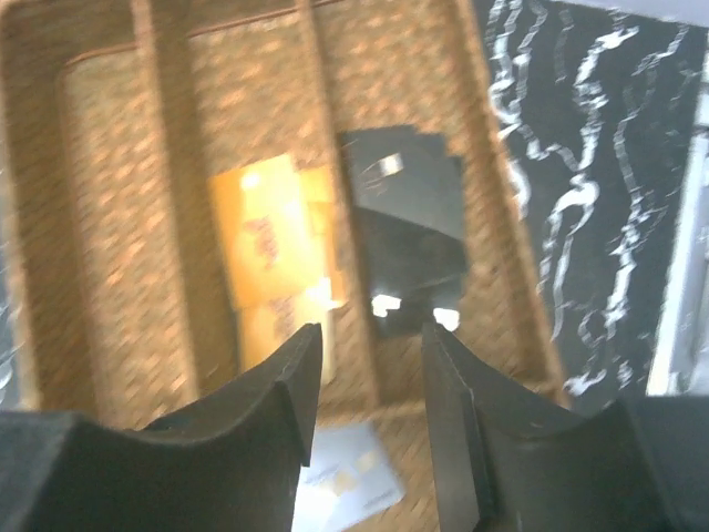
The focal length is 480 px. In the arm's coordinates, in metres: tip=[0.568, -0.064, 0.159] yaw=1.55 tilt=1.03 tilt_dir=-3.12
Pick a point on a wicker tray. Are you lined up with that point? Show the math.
Wicker tray: pixel (150, 93)
Where the gripper would land, going straight down: (386, 337)
Gap right in the image ≈ -0.118 m
Gap up in the image ≈ 0.123 m
Image right, in the arm's axes = (cos(yaw), sin(yaw)) = (cos(1.55), sin(1.55)) = (0.021, 1.000)
Image up, in the arm's axes = (-sin(yaw), cos(yaw)) = (-1.000, 0.021)
Move = gap right × image right + gap up × image up = -0.118 × (0.021, 1.000) + 0.123 × (-1.000, 0.021) = (-0.125, -0.115) m
Target = tip + move = (0.568, -0.064) + (-0.125, -0.115) = (0.443, -0.179) m
Distance to move = √((-0.125)² + (-0.115)²) = 0.170 m
Lined up (within 0.02 m)? 0.170 ≥ 0.02, so no
